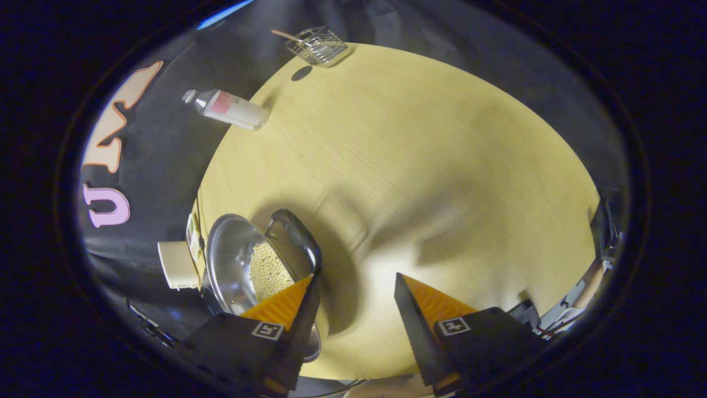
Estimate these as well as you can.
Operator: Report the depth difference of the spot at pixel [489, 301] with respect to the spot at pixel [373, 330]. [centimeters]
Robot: -5.2
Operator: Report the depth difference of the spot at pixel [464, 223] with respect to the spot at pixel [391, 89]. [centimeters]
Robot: -5.6
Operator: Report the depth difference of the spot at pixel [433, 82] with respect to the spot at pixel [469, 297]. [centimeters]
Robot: 4.6
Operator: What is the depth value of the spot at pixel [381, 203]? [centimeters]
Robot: 19.7
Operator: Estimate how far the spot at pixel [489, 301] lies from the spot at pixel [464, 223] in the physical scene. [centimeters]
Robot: 10.7
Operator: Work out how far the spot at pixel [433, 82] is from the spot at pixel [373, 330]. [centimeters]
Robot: 38.1
